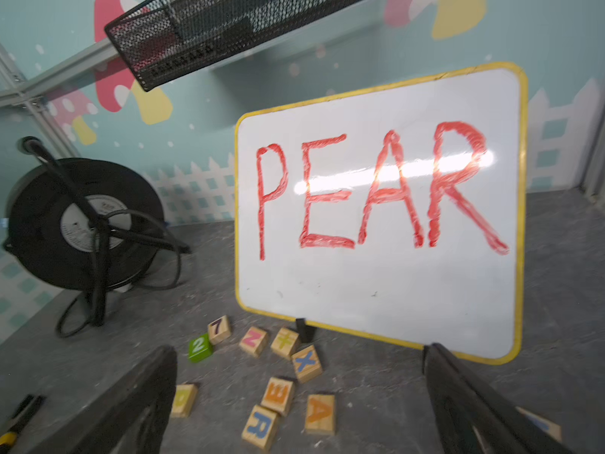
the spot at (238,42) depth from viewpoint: 0.332 m
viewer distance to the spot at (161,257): 0.647 m
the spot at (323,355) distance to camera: 0.332 m
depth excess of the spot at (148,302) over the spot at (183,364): 0.135 m
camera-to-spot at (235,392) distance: 0.330 m
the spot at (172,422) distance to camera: 0.323 m
